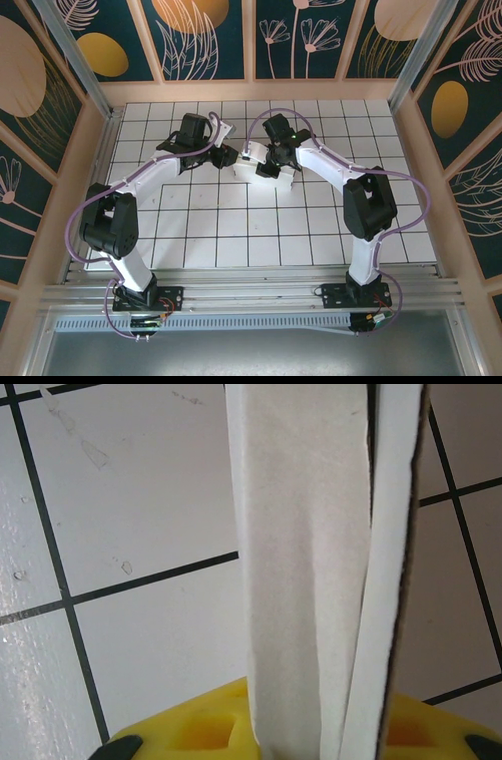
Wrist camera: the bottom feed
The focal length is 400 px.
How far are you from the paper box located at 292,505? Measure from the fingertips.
Approx. 5.2 centimetres
